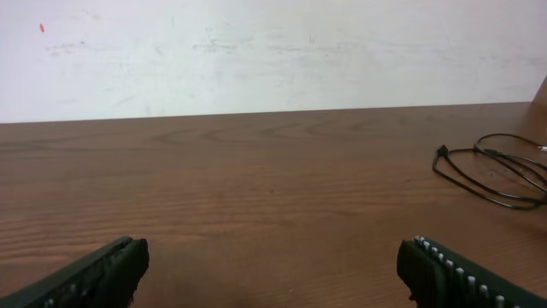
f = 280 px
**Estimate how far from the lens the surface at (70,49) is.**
47.1 centimetres

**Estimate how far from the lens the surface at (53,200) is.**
34.4 centimetres

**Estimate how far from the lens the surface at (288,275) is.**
28.0 centimetres

